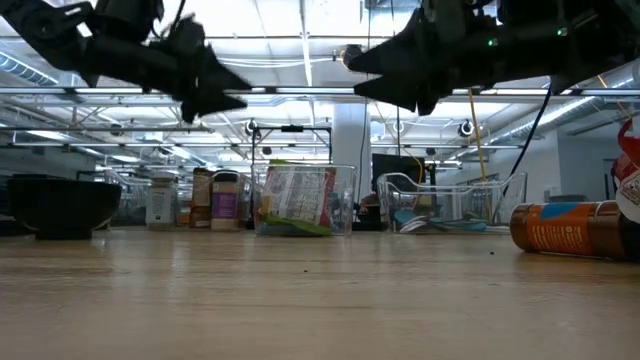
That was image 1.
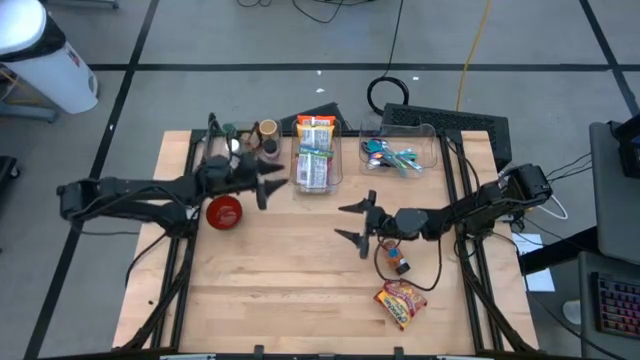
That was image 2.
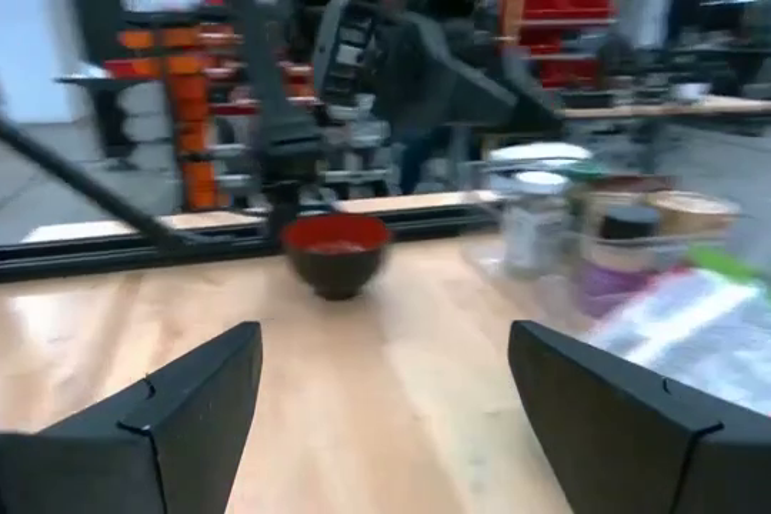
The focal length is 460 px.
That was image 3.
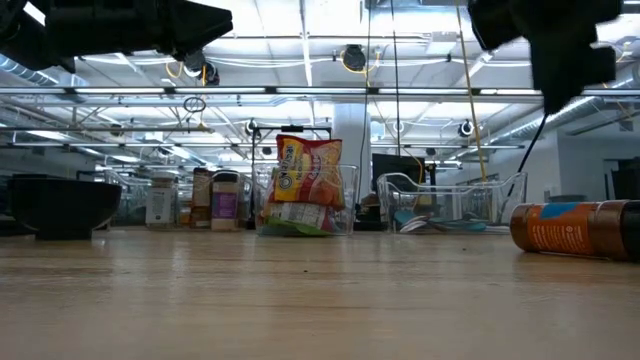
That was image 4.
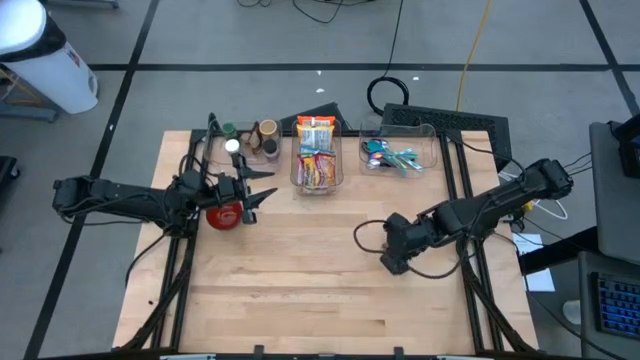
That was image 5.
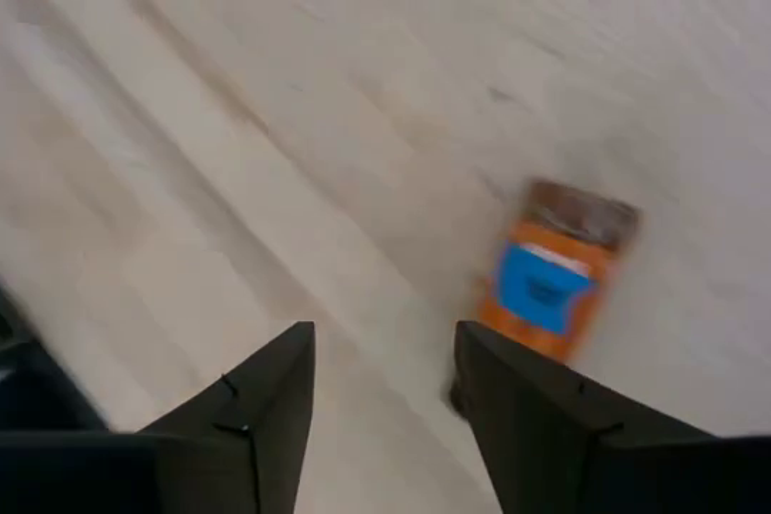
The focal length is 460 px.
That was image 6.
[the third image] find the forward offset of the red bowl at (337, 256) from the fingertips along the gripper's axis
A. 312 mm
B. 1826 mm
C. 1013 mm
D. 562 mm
A
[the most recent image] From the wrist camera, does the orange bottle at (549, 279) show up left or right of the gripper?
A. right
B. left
A
